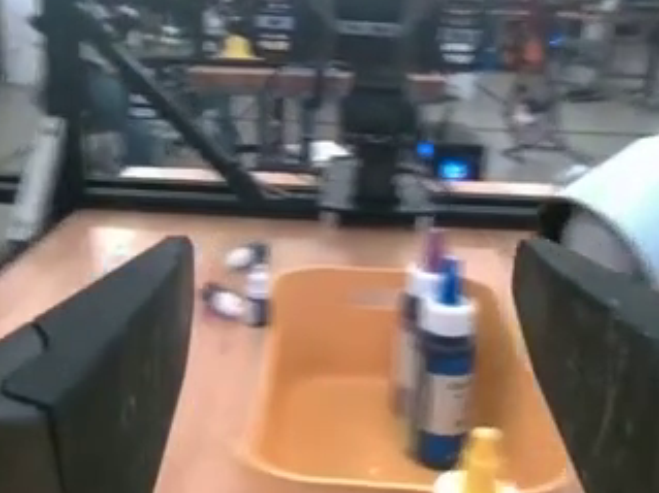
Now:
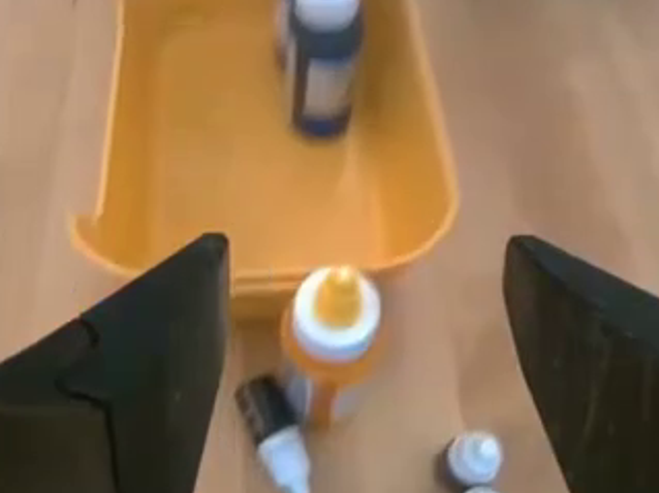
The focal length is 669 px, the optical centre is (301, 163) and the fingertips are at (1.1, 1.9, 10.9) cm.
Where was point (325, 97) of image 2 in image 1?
[445, 409]
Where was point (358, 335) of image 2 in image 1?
out of view
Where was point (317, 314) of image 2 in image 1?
[461, 490]
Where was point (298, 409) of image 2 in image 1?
out of view
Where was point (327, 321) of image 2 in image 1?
out of view
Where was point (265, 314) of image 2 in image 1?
out of view
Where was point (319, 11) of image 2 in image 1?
[442, 320]
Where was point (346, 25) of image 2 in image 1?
[463, 335]
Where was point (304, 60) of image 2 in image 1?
[426, 375]
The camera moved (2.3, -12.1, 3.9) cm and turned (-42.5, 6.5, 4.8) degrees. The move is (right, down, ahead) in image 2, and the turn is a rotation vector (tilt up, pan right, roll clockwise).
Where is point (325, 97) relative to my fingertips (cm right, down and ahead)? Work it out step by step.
Match in image 1: (445, 409)
Lens distortion: small
With the camera's turn undone = (445, 409) rotated by (42.5, -6.5, -4.8) degrees = (364, -121)
Disparity in y = -121 - 97 = -218 px
Pixels from centre = -121 - 163 = -284 px
Depth = (focal length * move down - pixels from centre * move ahead) / disparity = (669 * (-12.1) - (-284) * 3.9) / (-218) = (-8094.9 - (-1107.6)) / (-218) = -6987.3 / (-218) = 32.1 cm
Right of the camera = (x - centre x) * depth / focal length = (325 - 301) * 32.1 / 669 = 1.2 cm
Down from the camera = (y - centre y) * depth / focal length = (97 - 163) * 32.1 / 669 = -3.2 cm
From the fingertips = (right, down, depth) - fingertips = (1.2, -3.2, 32.1) - (1.1, 1.9, 10.9) = (0.1, -5.1, 21.2) cm
Between the fingers? no
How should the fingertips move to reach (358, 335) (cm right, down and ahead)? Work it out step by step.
Match in image 1: out of view, so can't triangulate
Estimated depth: about 20.4 cm
Right of the camera = (x - centre x) * depth / focal length = (358 - 301) * 20.4 / 669 = 1.7 cm
Down from the camera = (y - centre y) * depth / focal length = (335 - 163) * 20.4 / 669 = 5.2 cm
From the fingertips = (right, down, depth) - fingertips = (1.7, 5.2, 20.4) - (1.1, 1.9, 10.9) = (0.6, 3.3, 9.5) cm
Between the fingers? no
